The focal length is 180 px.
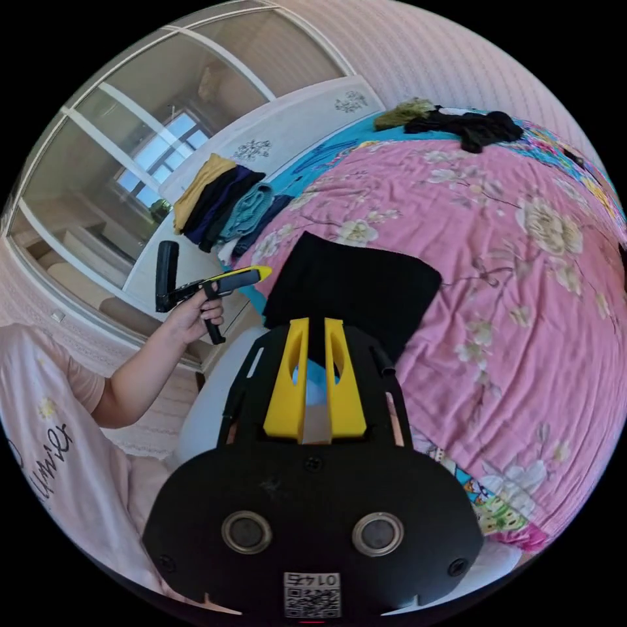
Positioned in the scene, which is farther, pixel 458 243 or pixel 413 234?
pixel 413 234

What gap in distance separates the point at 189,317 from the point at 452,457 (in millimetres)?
435

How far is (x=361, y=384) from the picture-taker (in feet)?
0.246

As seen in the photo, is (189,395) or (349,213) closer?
(349,213)

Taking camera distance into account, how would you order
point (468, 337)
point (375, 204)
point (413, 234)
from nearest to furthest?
point (468, 337) → point (413, 234) → point (375, 204)

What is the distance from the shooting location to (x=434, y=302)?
231mm

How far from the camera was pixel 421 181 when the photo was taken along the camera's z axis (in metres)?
0.343

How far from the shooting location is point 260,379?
0.251ft

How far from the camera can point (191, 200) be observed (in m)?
0.482

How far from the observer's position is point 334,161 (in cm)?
71.5

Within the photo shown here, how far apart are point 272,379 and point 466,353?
0.759 feet

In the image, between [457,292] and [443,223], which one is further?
[443,223]

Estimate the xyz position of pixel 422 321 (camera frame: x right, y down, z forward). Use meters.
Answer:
(0.145, 0.001, 0.228)

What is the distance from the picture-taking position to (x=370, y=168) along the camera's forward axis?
0.481 meters

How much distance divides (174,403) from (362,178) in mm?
1677

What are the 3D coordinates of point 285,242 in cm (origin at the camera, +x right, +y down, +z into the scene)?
(-8.9, -22.1, 49.4)

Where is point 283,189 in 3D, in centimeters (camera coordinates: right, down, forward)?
(-17.8, -69.8, 83.2)

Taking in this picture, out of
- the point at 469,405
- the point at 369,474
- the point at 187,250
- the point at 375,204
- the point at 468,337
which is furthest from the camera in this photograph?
the point at 187,250

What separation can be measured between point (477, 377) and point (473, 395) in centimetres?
2.2

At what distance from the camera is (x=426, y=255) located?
0.265 meters

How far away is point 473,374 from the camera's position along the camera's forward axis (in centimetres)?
16.5

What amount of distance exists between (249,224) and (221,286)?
0.418 m

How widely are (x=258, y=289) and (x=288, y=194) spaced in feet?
1.899
